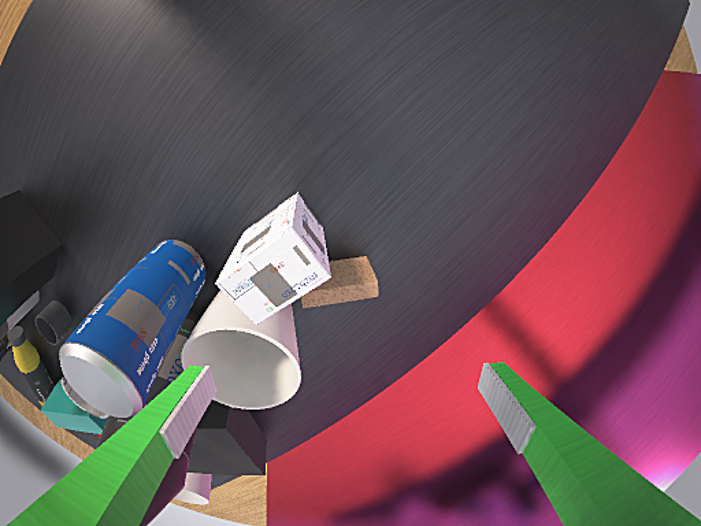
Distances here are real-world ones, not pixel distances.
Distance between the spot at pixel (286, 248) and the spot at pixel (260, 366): 13.5 centimetres
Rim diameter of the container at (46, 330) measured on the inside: 3.6 centimetres
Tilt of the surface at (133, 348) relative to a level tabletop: 90°
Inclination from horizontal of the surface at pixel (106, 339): 90°
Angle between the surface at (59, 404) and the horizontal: 90°
